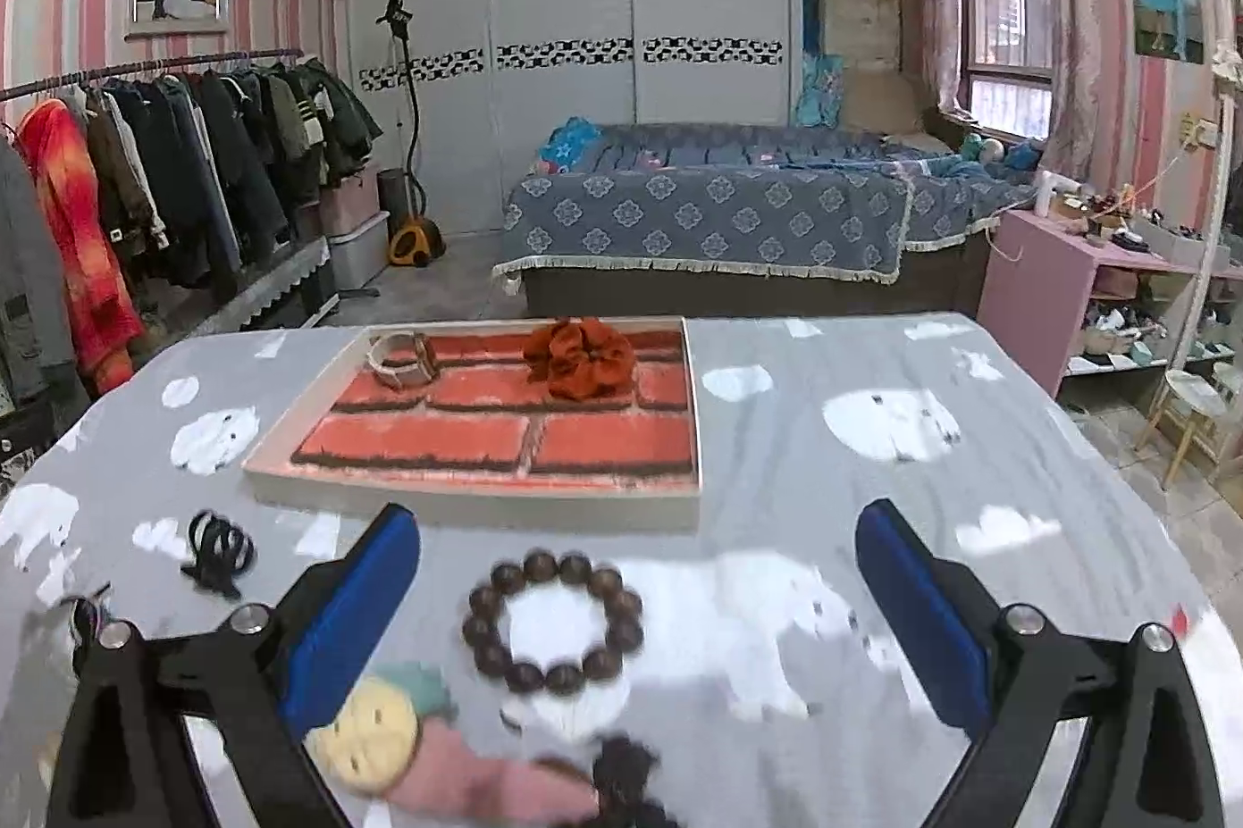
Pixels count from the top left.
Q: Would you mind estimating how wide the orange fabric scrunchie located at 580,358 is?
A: 99 mm
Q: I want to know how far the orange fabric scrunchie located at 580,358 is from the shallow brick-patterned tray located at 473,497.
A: 180 mm
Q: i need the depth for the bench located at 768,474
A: 360 mm
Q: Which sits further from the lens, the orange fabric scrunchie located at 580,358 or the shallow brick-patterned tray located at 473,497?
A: the orange fabric scrunchie
